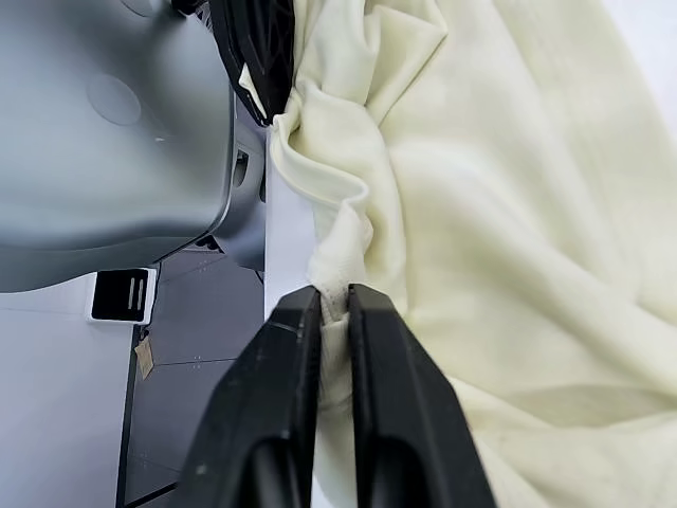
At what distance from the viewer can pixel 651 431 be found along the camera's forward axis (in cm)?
7.9

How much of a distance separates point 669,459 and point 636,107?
9.8 centimetres

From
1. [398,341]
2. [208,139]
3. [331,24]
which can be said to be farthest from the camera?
[208,139]

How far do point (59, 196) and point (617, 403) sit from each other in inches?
7.63

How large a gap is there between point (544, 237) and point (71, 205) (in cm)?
16.8

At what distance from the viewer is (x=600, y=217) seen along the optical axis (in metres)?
0.09

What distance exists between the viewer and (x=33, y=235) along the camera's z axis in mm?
119

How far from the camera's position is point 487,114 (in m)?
0.11

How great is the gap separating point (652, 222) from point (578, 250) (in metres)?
0.02

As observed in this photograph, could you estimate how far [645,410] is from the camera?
0.269ft

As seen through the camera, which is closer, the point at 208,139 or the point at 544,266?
the point at 544,266

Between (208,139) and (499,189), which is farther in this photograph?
(208,139)

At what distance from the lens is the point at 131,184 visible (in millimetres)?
138

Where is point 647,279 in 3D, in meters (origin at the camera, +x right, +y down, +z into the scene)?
(0.084, 0.002, 0.087)

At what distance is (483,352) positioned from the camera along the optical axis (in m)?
0.10

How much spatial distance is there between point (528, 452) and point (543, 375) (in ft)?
0.07

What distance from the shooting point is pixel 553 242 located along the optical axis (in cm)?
9.7

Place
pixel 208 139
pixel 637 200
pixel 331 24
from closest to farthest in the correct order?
pixel 637 200
pixel 331 24
pixel 208 139

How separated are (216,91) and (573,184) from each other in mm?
175

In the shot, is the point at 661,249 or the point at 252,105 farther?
the point at 252,105

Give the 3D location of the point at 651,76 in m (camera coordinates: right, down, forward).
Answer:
(0.098, -0.061, 0.097)

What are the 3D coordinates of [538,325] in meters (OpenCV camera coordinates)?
(0.061, 0.016, 0.097)

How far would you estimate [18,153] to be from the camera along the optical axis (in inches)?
4.32
